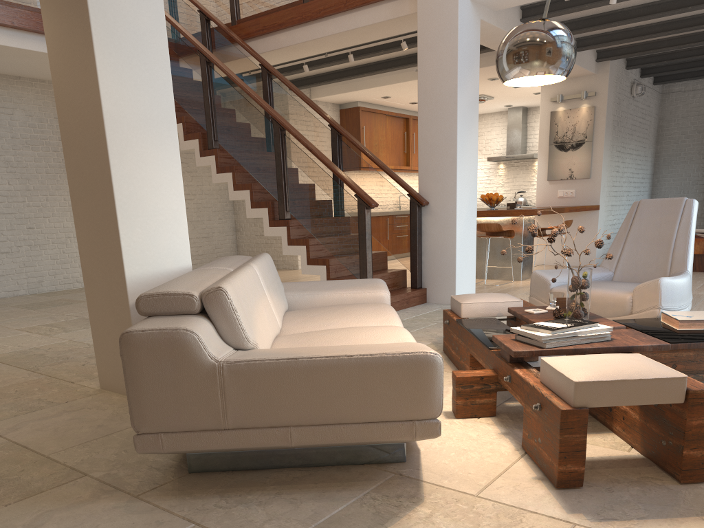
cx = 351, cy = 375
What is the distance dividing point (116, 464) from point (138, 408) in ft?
1.93

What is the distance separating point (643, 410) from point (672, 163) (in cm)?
1085

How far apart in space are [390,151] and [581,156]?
3836mm

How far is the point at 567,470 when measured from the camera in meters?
2.15

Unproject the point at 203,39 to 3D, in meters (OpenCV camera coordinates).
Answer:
(-1.84, -4.16, 7.42)

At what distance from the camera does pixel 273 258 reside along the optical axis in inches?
426

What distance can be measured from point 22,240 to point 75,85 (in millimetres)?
6085

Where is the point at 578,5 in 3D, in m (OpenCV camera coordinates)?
(2.33, -3.82, 6.17)

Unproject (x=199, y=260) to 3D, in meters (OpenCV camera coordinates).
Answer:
(-2.72, -2.05, 10.71)

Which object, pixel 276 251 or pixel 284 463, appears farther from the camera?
pixel 276 251

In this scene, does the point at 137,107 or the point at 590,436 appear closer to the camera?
the point at 590,436

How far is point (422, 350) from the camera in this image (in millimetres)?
2105

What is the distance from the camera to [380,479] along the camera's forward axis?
2.31 metres

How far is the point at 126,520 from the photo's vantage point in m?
2.08

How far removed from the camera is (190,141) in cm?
666

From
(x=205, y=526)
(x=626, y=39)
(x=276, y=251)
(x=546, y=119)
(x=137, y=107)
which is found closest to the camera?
(x=205, y=526)

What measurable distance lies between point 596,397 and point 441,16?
16.2 feet

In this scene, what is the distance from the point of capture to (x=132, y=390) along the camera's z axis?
6.82 ft

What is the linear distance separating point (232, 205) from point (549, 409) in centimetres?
995

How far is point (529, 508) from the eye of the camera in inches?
80.8

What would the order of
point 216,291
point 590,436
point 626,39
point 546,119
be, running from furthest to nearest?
point 546,119
point 626,39
point 590,436
point 216,291

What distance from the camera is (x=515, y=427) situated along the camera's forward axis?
110 inches
